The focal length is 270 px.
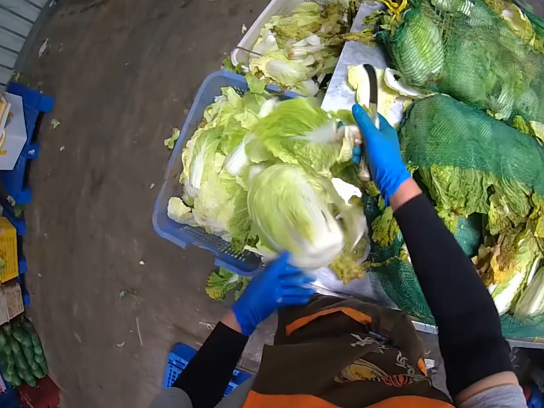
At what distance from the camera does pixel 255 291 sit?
0.416m

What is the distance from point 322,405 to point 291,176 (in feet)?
1.262

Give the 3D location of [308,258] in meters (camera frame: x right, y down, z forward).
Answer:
(0.059, 0.090, 0.429)

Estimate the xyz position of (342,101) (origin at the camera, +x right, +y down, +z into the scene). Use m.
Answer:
(0.154, -0.228, 0.545)

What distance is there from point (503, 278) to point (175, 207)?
3.159ft

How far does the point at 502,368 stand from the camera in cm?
15.5

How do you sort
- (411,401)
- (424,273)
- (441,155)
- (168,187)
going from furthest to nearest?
(168,187) → (441,155) → (424,273) → (411,401)

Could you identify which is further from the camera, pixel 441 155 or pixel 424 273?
pixel 441 155

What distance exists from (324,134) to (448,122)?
23.7 cm

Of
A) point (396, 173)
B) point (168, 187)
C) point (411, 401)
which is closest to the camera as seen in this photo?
point (411, 401)

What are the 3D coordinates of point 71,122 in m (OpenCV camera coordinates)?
(-1.495, -0.578, 1.466)

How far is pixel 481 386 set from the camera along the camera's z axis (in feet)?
0.504

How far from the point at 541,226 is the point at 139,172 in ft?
5.747

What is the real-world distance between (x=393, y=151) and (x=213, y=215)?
58.7cm

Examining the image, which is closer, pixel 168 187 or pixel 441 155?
pixel 441 155

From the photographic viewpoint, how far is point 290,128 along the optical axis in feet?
1.574

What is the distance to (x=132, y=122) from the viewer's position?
56.27 inches

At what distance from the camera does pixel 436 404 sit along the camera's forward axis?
15.3 centimetres

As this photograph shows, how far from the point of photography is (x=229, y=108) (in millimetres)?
861

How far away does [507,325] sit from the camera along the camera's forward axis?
0.357m

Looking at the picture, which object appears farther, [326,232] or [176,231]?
[176,231]

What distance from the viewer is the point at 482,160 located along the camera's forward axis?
352 millimetres

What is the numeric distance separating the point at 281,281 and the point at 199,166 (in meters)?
0.457
